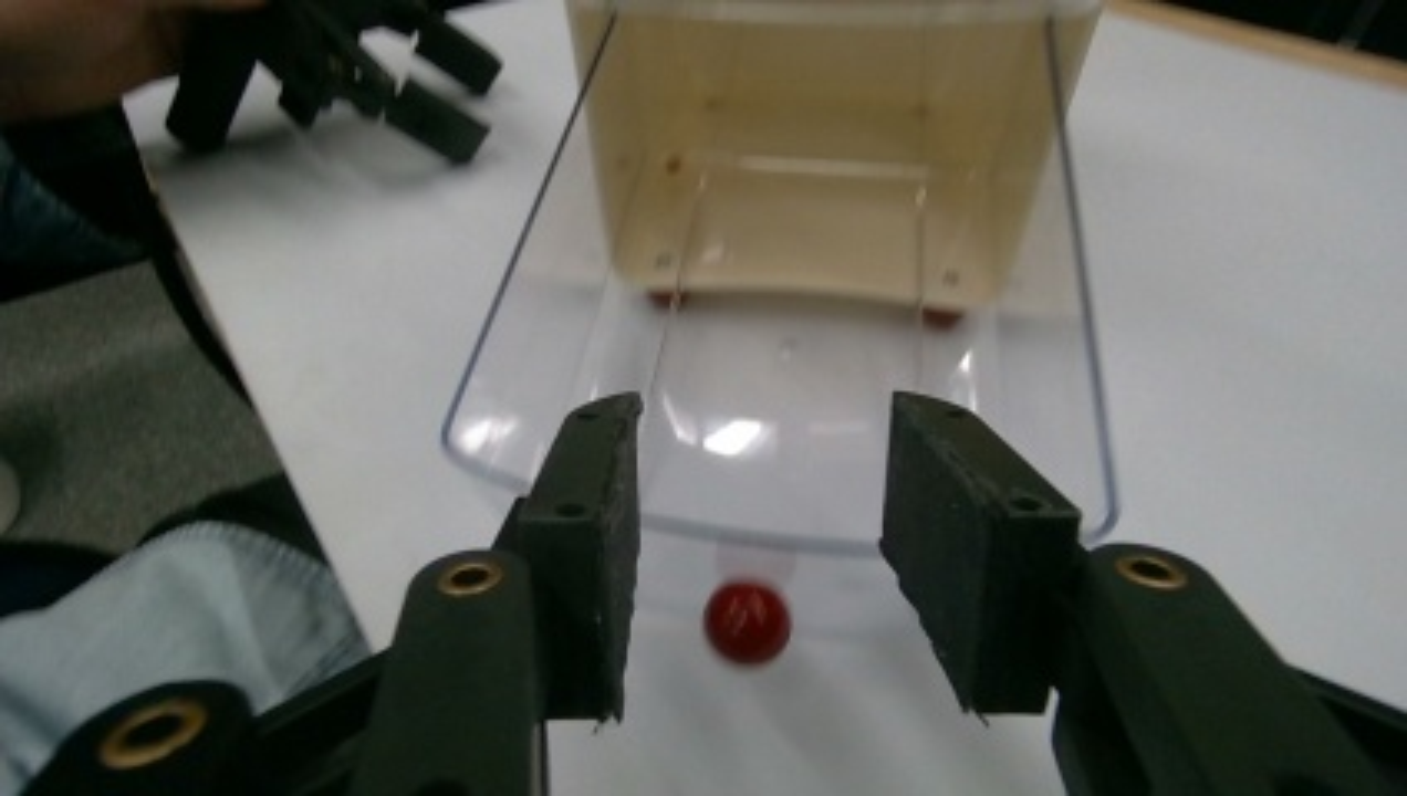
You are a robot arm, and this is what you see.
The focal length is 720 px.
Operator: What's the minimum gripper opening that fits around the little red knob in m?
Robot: ~0.017 meters
